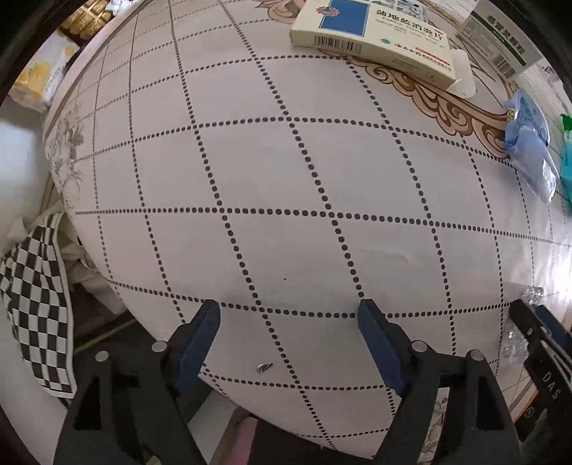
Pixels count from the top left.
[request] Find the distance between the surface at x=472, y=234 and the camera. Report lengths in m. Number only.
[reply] 0.082
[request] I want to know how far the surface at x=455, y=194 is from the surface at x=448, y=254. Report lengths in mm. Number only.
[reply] 30
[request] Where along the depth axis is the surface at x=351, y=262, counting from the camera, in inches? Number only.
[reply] 3.6
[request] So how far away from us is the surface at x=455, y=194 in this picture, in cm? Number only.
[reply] 8.3
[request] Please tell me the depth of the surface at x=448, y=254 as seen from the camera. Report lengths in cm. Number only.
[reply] 8.5
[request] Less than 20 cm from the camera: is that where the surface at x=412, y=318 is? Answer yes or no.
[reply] yes
